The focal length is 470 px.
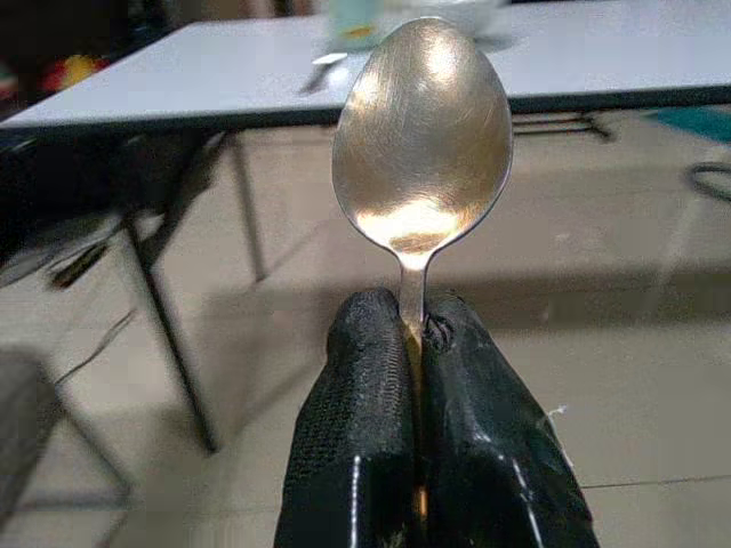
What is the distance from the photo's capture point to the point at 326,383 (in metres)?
0.070

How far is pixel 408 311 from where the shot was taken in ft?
0.316

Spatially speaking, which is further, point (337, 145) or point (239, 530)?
point (239, 530)

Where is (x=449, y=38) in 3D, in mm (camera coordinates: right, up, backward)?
(21, 62, -121)

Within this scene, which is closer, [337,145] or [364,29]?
[337,145]

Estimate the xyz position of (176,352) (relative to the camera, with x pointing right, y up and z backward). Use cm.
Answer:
(-31.0, -12.6, -74.3)

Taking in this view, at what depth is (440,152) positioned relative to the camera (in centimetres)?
11.5

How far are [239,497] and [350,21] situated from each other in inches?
31.87

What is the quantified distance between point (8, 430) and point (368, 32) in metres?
0.696

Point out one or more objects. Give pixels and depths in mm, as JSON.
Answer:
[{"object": "spoon", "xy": [422, 136], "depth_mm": 116}]

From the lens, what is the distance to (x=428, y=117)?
11.6cm

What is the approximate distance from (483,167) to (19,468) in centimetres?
70.2

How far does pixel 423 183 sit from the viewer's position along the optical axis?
0.376 feet

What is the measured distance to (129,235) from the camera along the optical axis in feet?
2.055

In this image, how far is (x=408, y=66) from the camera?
12.1 cm

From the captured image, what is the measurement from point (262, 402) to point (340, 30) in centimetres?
72.8

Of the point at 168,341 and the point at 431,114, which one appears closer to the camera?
the point at 431,114

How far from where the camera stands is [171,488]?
33.64 inches
